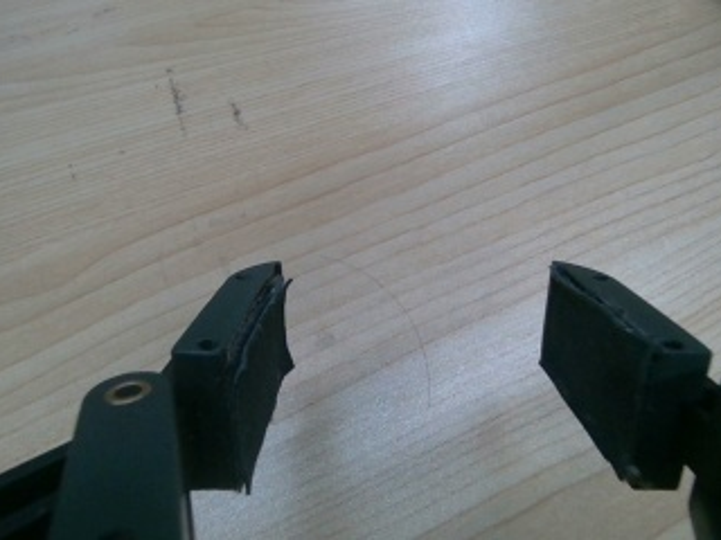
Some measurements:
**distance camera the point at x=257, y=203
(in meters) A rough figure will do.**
The z-distance from the camera to the point at x=257, y=203 is 0.17 meters.

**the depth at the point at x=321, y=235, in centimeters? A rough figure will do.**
From the lens, the point at x=321, y=235 is about 16 centimeters away.

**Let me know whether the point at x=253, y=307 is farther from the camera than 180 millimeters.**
no

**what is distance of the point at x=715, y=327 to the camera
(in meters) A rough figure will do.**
The point at x=715, y=327 has a depth from the camera of 0.14 meters.

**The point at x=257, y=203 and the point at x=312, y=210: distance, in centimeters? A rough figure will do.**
The actual distance between the point at x=257, y=203 and the point at x=312, y=210 is close to 2 centimeters.

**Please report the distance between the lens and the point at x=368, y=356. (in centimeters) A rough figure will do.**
In camera coordinates, the point at x=368, y=356 has a depth of 14 centimeters.

